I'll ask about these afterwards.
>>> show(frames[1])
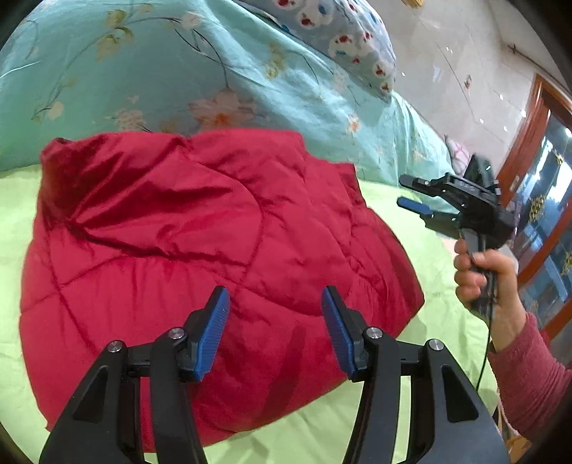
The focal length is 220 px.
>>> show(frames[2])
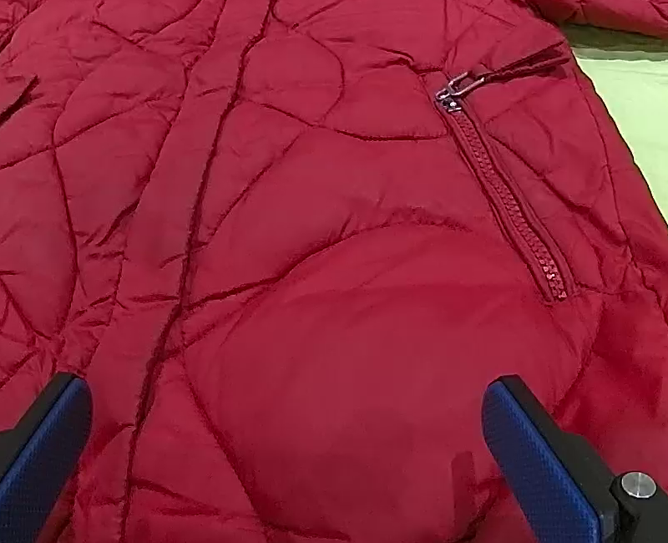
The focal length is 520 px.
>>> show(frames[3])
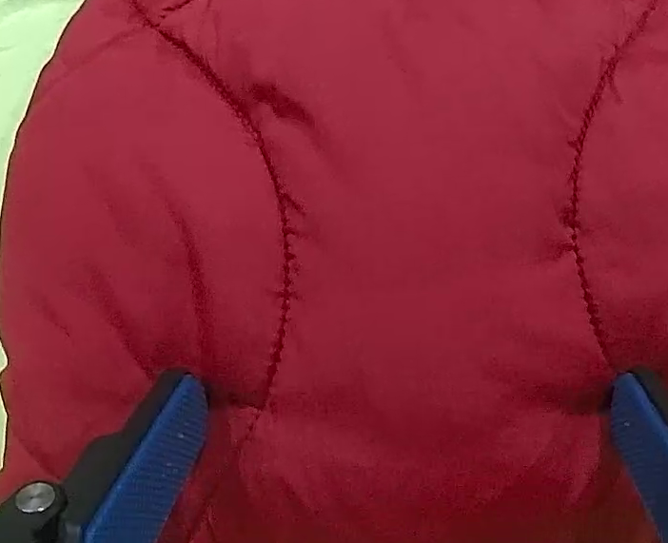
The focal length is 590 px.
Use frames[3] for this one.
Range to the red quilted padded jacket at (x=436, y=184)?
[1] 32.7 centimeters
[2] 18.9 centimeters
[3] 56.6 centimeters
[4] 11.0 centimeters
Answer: [4]
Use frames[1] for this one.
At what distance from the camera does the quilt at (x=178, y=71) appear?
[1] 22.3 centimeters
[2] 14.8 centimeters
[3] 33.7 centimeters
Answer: [1]
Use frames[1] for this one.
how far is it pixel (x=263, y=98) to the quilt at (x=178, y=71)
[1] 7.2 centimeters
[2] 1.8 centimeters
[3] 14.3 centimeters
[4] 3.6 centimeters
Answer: [3]
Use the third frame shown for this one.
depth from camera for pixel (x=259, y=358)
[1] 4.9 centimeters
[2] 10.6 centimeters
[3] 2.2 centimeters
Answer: [2]
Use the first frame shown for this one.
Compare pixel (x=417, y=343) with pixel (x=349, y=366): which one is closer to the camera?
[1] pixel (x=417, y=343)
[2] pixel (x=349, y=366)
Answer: [2]
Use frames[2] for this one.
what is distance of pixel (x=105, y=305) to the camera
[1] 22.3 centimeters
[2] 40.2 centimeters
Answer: [1]
